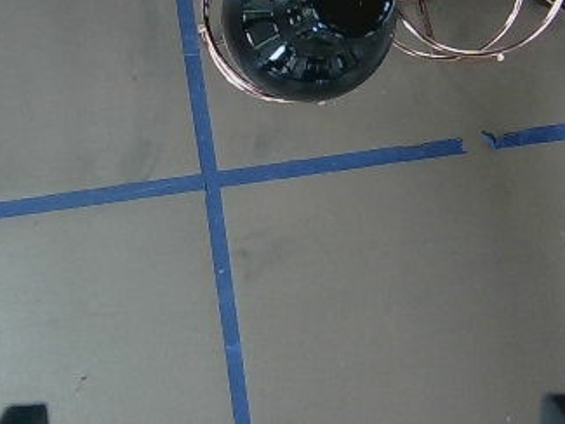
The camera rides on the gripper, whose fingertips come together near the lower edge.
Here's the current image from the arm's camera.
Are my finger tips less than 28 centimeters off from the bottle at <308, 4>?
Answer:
Yes.
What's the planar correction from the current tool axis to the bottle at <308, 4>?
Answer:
1.1 centimeters to the right / 8.6 centimeters up.
